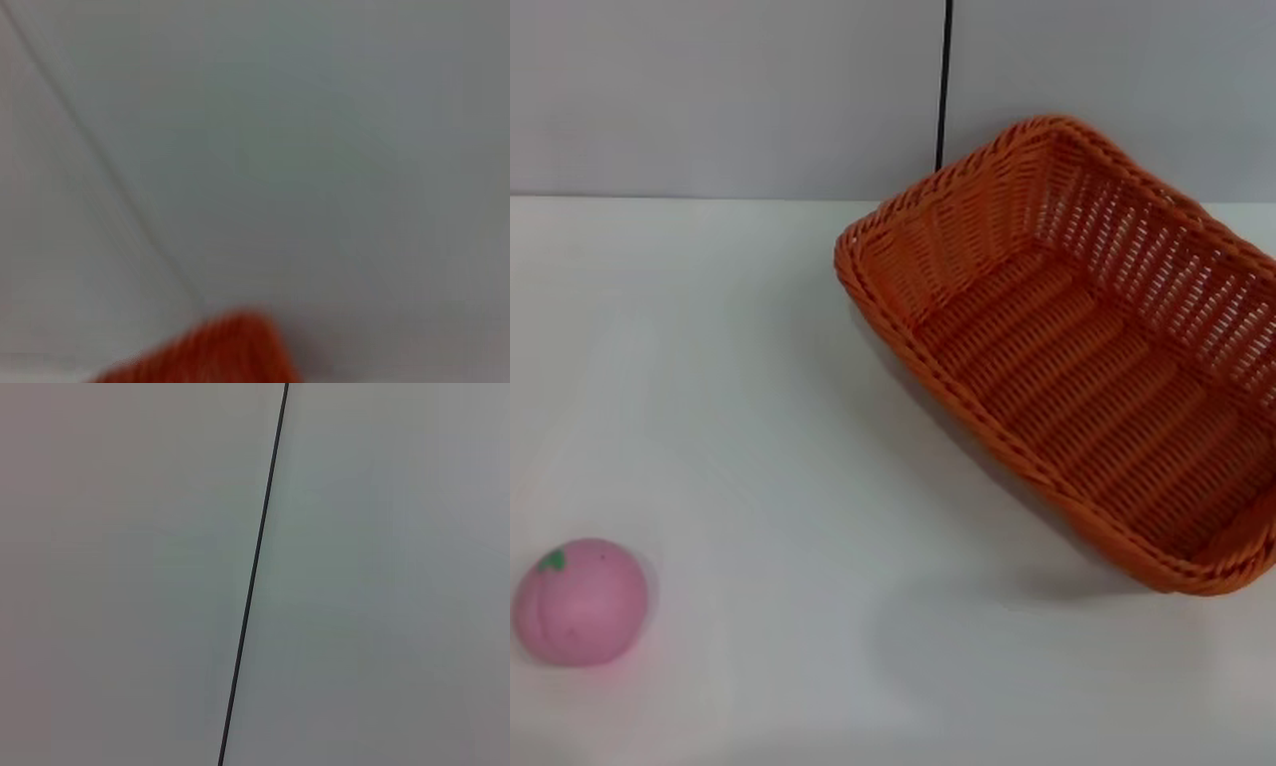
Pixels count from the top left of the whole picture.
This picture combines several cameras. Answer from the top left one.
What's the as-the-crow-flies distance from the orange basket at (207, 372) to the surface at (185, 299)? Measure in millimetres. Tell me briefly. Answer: About 60 millimeters.
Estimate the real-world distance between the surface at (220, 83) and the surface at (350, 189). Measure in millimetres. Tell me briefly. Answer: Close to 98 millimeters.
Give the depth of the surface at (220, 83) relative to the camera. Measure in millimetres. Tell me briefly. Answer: 353 millimeters from the camera.
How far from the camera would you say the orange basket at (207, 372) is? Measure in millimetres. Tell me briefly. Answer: The orange basket at (207, 372) sits about 477 millimeters away.
